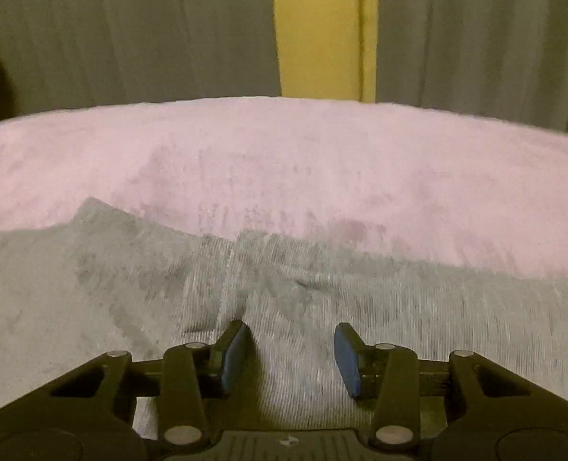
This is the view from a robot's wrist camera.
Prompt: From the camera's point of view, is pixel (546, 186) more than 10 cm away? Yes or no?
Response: yes

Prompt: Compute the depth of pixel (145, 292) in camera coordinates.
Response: roughly 15.0 cm

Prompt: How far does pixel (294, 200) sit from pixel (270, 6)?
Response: roughly 81.1 cm

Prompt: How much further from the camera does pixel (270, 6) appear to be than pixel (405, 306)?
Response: roughly 67.6 cm

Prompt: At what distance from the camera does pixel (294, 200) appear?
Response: roughly 25.1 cm

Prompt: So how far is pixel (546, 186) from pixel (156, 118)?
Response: roughly 40.5 cm

